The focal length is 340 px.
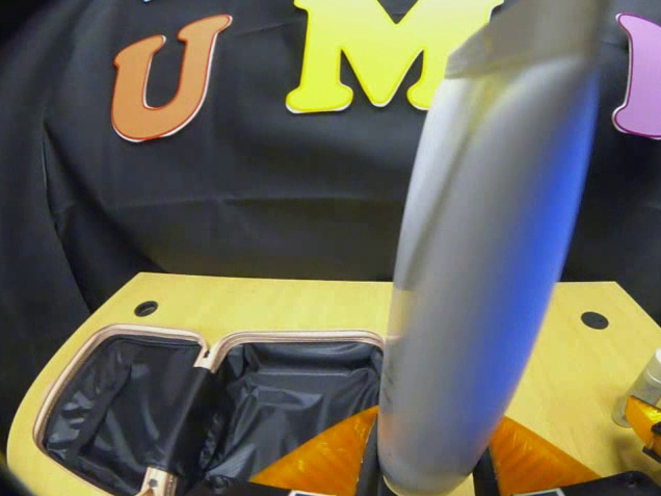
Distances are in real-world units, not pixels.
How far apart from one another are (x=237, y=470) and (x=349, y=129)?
0.524m

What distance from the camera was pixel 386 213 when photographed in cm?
53.7

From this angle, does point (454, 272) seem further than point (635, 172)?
No

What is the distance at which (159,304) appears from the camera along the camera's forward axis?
583 millimetres

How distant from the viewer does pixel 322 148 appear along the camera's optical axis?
1.683ft

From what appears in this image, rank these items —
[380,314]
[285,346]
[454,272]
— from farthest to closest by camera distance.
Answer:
[380,314] → [285,346] → [454,272]

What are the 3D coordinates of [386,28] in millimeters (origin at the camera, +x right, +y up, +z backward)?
(51, 390, -412)

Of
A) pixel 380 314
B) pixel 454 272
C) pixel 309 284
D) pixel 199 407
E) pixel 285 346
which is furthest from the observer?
pixel 309 284

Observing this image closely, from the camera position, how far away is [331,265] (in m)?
0.607

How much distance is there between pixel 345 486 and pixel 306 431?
0.265 meters

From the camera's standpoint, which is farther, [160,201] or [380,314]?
[160,201]

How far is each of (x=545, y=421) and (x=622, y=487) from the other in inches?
12.13

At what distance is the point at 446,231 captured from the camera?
0.060 m

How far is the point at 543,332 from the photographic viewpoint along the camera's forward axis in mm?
402

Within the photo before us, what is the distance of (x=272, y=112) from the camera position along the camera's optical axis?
20.02 inches

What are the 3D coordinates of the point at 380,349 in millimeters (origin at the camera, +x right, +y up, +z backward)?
(53, -131, -358)

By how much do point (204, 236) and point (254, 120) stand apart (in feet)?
0.873

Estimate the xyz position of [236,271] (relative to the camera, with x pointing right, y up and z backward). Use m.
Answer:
(-0.193, -0.050, -0.656)

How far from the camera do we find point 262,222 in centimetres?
59.4

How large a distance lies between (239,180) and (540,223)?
1.877 feet

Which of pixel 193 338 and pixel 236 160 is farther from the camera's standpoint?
pixel 236 160

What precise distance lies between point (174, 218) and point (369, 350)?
0.499m

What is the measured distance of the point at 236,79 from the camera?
500 mm
